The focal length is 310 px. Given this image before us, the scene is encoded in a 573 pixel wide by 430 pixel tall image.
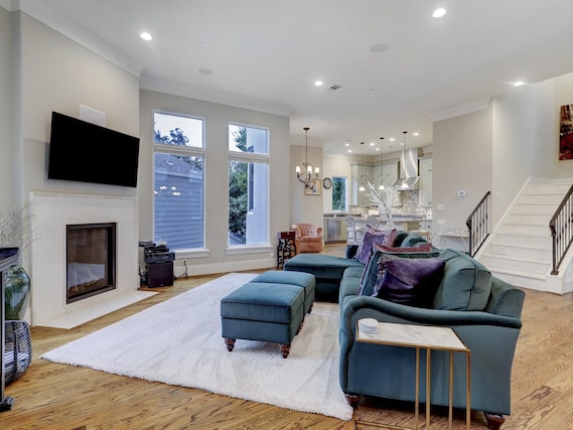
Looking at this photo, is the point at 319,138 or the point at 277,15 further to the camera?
the point at 319,138

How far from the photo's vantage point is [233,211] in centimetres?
628

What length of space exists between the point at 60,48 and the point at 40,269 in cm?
250

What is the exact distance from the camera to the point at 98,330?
10.3 feet

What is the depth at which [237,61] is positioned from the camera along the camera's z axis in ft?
14.8

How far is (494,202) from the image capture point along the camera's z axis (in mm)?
6038

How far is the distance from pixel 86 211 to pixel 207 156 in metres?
2.42

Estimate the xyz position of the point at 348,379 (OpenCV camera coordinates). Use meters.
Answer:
(0.38, 0.99, 1.85)

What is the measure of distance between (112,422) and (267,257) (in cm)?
483

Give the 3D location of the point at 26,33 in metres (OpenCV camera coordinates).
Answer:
(-2.68, -1.87, 3.22)

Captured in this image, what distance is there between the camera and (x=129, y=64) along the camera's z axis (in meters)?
4.50

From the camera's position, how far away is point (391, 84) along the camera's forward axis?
524 cm

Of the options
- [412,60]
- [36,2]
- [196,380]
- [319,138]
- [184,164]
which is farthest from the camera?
[319,138]

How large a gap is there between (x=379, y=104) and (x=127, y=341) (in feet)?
19.3

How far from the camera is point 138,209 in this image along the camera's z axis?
4989 millimetres

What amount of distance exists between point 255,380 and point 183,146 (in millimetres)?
4477

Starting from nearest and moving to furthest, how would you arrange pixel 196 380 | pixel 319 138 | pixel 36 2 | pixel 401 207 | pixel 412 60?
pixel 196 380
pixel 36 2
pixel 412 60
pixel 319 138
pixel 401 207

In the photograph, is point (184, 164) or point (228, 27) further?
point (184, 164)

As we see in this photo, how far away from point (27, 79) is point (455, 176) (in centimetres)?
711

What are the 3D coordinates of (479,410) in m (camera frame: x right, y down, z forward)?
(1.08, 1.09, 1.72)

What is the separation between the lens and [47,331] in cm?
315

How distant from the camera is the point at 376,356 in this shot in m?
1.82

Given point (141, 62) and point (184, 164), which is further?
point (184, 164)
